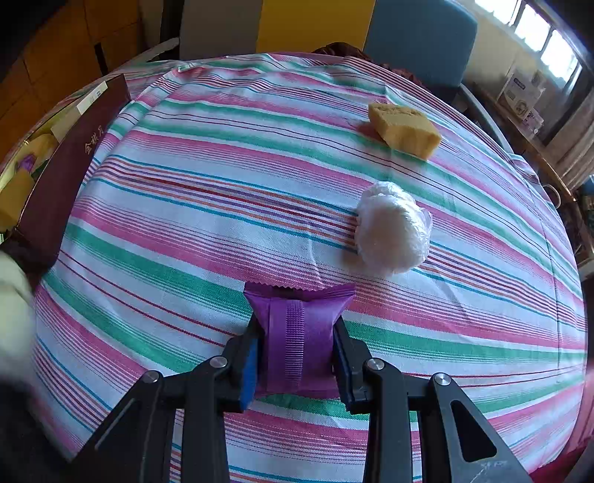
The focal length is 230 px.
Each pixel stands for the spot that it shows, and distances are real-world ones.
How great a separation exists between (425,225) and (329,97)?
0.689 feet

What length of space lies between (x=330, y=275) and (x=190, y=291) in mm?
84

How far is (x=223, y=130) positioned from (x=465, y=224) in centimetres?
24.6

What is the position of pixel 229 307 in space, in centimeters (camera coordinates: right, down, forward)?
(-3.7, 2.6, 12.2)

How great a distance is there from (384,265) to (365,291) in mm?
20

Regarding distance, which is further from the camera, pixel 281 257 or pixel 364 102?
pixel 364 102

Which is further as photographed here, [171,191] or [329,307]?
[171,191]

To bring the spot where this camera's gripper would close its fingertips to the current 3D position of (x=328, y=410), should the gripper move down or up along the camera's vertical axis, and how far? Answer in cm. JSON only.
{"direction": "down", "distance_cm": 4.5}

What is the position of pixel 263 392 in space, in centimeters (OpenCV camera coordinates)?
(-1.6, 6.4, 9.7)

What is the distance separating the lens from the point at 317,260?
5.52 inches

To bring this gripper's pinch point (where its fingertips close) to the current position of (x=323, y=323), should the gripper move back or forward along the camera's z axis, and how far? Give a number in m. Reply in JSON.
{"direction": "back", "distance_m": 0.032}

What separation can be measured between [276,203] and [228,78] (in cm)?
23.2

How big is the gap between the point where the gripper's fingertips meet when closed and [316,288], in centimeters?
2.3

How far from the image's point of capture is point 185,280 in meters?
0.124

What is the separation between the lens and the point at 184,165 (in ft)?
0.522

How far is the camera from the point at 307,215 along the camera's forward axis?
0.153 metres

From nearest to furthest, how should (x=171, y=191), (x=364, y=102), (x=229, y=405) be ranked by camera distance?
(x=229, y=405) < (x=171, y=191) < (x=364, y=102)

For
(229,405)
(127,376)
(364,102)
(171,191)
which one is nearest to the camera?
(229,405)

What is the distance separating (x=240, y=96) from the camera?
208 millimetres

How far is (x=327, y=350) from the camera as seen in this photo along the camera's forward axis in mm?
93

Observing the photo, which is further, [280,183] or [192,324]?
[280,183]

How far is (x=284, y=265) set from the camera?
0.447 feet

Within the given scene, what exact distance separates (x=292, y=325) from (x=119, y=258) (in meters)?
0.126

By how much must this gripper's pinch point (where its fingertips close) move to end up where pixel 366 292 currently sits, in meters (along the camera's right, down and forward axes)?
(0.042, -0.017, 0.006)

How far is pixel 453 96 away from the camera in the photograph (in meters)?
0.511

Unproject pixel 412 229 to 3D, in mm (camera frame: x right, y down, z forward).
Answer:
(67, -17, 119)

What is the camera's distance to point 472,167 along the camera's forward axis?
0.216 meters
